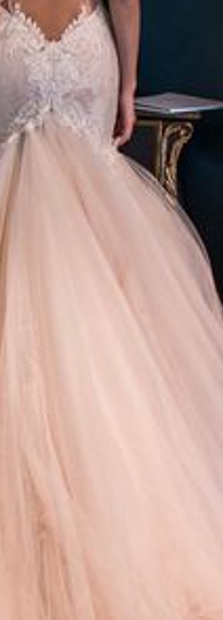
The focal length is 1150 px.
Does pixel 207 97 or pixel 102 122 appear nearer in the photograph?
pixel 102 122

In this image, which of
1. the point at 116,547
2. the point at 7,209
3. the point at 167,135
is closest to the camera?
the point at 116,547

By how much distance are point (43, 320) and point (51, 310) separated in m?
0.03

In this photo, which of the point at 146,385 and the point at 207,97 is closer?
the point at 146,385

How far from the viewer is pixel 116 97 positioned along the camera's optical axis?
2604mm

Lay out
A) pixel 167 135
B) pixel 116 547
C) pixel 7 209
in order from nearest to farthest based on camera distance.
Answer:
pixel 116 547 < pixel 7 209 < pixel 167 135

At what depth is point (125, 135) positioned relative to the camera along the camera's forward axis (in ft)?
9.13

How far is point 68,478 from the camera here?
2014 mm

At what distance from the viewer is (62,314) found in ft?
7.00

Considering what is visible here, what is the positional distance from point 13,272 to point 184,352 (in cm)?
40

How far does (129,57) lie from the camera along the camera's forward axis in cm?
262

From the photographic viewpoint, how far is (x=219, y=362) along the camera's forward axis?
240 cm

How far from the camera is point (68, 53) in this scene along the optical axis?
240 cm

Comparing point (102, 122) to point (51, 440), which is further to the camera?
point (102, 122)

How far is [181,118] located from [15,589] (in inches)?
92.5

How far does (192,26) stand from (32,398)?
2.56 meters

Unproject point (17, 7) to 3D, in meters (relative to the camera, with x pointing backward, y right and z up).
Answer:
(-2.42, -0.20, 0.63)

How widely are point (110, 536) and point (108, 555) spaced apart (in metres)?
0.04

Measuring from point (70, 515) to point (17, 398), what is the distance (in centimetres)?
24

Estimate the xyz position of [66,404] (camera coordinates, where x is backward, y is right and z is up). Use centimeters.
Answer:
(-206, -8, -17)

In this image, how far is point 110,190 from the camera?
7.87 feet

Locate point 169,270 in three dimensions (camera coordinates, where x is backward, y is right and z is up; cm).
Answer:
(-241, 12, 8)

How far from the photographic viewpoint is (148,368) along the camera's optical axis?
2.20 metres
